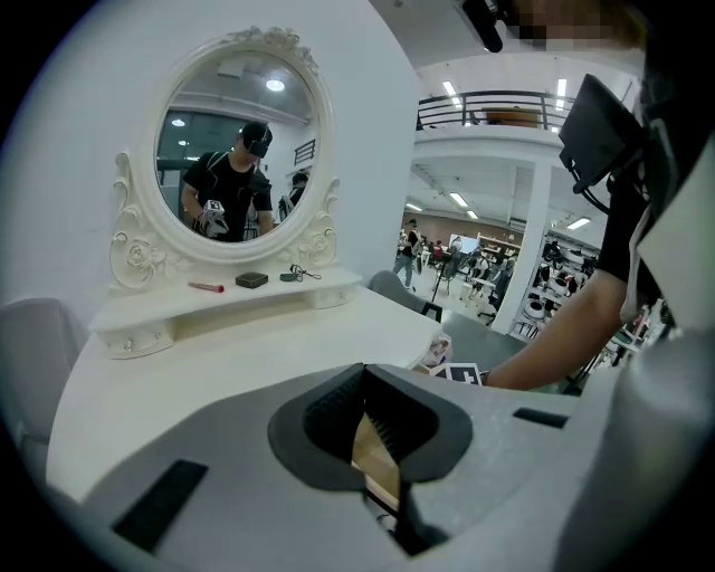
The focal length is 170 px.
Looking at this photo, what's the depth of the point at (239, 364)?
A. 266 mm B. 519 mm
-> A
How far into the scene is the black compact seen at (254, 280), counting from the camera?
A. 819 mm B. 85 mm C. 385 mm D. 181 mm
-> C
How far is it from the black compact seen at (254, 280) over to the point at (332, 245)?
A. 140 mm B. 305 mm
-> B
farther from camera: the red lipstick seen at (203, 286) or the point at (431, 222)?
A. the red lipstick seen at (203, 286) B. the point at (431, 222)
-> B
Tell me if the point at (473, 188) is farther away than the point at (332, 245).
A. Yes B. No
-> A
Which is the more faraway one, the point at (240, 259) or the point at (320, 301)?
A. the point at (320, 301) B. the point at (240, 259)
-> A
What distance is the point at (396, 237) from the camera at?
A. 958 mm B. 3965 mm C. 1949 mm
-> A
